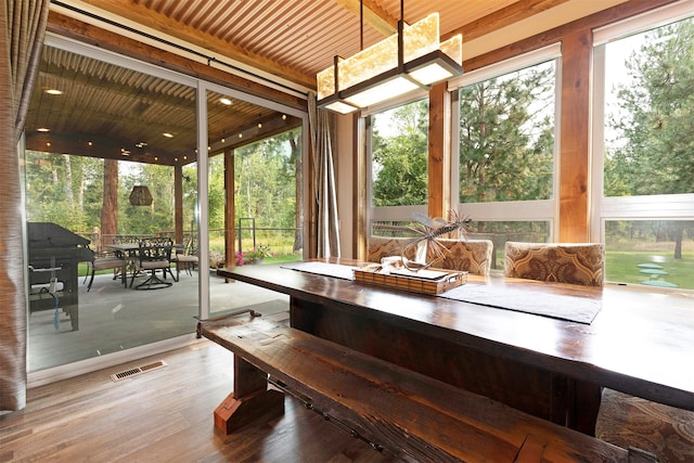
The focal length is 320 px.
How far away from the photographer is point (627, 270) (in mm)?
2396

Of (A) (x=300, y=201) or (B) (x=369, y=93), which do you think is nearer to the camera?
(B) (x=369, y=93)

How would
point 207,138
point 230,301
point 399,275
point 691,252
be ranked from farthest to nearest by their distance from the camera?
point 230,301 → point 207,138 → point 691,252 → point 399,275

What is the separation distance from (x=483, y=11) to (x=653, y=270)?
2419 mm

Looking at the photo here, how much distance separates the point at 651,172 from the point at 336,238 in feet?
9.52

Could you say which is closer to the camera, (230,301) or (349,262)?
(349,262)

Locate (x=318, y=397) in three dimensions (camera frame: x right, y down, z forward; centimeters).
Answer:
(-11, 62, 121)

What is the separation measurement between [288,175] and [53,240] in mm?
2279

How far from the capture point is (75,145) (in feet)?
7.91

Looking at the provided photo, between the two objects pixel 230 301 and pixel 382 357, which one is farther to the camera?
pixel 230 301

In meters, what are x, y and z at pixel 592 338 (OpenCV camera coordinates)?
(0.75, 0.33, 0.98)

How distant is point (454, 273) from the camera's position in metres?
1.78

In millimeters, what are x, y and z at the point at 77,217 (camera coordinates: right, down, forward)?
(-2053, -107, 2449)

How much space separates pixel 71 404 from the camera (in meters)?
2.00

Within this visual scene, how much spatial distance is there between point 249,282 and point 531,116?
267 cm

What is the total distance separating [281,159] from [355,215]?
113cm

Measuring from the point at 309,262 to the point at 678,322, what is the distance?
2.07 m

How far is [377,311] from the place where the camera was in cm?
131

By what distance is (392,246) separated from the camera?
277 centimetres

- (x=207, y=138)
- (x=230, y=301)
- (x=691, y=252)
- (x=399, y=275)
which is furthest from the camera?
(x=230, y=301)

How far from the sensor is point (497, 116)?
9.78 feet

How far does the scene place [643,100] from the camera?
2.27 meters

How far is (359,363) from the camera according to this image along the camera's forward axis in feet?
4.67
